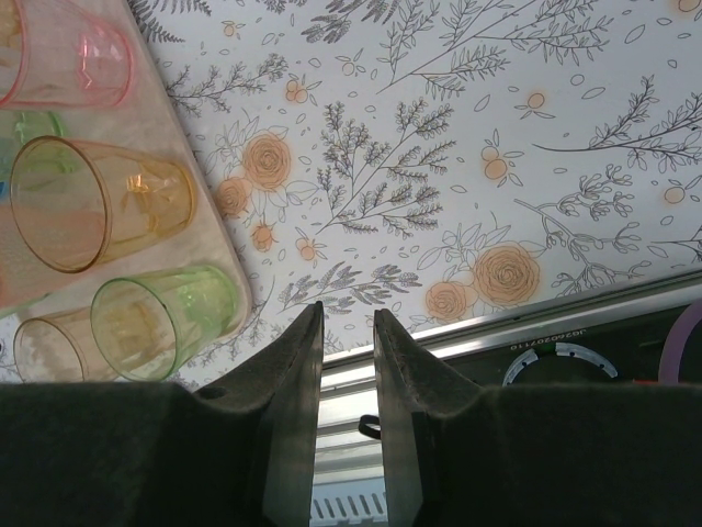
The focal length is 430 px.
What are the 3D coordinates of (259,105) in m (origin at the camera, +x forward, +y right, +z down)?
(0.302, -0.066, -0.109)

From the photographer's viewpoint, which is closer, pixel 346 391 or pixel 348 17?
pixel 348 17

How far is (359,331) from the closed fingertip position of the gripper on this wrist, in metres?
0.17

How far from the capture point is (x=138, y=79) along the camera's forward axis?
32.7 cm

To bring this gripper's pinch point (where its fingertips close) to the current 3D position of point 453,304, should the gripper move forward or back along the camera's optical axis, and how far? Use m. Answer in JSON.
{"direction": "forward", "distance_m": 0.134}

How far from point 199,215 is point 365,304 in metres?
0.15

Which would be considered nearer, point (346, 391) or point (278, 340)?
point (278, 340)

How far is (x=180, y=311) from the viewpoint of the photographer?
0.27 m

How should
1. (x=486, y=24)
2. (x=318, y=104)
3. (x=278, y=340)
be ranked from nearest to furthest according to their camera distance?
1. (x=278, y=340)
2. (x=486, y=24)
3. (x=318, y=104)

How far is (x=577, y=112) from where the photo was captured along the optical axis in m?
0.24

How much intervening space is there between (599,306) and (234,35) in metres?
0.30

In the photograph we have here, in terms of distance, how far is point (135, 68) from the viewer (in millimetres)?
325

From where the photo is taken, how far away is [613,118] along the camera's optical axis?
232mm

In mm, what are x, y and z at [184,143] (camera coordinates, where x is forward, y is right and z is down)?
(318, -125, -88)

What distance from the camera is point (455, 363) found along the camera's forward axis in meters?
0.28

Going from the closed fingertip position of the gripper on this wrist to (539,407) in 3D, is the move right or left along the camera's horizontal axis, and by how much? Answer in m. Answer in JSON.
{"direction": "right", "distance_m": 0.017}

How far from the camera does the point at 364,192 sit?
0.947ft

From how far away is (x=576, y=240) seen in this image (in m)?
0.25

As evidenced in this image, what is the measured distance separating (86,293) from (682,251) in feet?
1.51

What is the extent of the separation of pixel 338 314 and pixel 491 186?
13.8cm

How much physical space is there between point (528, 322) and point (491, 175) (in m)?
0.09

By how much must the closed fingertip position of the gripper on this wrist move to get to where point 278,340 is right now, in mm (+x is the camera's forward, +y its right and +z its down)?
(-40, -17, 1)

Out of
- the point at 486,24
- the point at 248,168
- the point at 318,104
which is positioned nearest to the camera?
the point at 486,24

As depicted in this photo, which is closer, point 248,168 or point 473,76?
point 473,76

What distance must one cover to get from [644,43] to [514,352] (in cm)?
18.4

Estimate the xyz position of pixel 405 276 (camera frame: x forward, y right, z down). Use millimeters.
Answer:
(291, 35, 10)

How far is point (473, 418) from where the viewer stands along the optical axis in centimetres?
4.2
